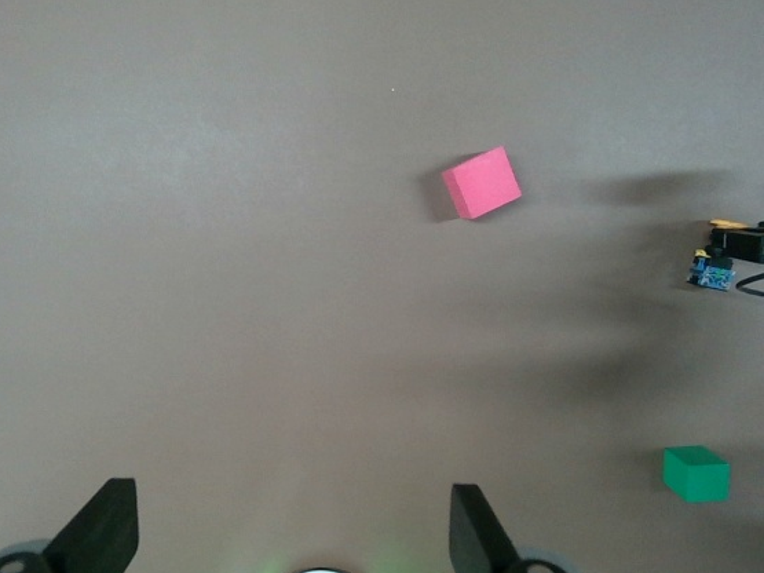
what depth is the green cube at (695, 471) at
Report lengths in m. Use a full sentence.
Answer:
The green cube at (695, 471) appears at a camera distance of 0.648 m.
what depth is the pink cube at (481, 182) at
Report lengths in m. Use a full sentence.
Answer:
The pink cube at (481, 182) appears at a camera distance of 0.582 m.
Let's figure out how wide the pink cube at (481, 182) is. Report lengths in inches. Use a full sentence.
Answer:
To grasp the pink cube at (481, 182), the gripper must open about 2.8 in.
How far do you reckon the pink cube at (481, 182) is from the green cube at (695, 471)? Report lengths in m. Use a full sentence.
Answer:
The green cube at (695, 471) lies at a distance from the pink cube at (481, 182) of about 0.446 m.
